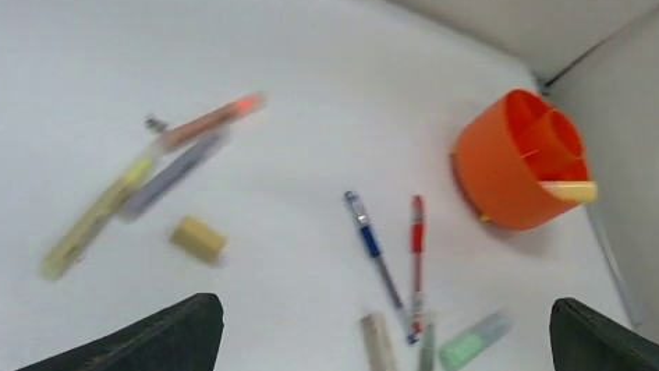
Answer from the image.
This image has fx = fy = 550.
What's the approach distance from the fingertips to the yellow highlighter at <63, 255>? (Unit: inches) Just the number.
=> 4.6
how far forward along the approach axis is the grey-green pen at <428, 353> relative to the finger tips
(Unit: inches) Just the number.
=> 5.9
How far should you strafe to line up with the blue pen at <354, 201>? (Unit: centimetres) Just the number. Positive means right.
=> -4.0
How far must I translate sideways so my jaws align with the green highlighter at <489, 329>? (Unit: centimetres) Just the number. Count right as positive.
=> 9.1
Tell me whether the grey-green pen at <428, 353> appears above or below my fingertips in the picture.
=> Below
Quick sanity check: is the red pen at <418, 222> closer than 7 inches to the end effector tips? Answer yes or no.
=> No
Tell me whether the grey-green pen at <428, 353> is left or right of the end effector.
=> right
